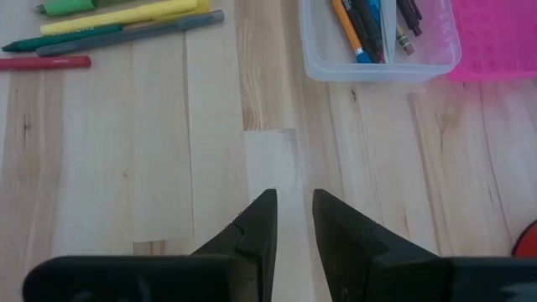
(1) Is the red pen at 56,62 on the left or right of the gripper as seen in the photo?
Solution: I'd say left.
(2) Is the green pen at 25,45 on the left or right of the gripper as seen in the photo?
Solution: I'd say left.
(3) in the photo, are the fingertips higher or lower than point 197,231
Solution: In the photo, the fingertips appear higher than point 197,231.
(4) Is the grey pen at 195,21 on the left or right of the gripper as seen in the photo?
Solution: I'd say left.
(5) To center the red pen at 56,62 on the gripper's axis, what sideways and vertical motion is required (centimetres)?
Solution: In the gripper's own frame, pointing the fingers straight at the red pen at 56,62 calls for a shift of 17.8 cm to the left and 4.9 cm up.
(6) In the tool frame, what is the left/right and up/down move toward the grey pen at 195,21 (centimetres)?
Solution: You'd move 7.6 cm to the left and 8.1 cm up.
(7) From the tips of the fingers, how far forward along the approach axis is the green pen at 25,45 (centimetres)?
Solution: Roughly 13.1 cm.
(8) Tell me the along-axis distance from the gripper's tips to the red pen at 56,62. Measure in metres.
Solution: 0.128 m.
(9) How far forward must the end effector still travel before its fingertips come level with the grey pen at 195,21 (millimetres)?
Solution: 165 mm from the fingertips.
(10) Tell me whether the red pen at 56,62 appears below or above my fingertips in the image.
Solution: The red pen at 56,62 appears above the fingertips in the image.
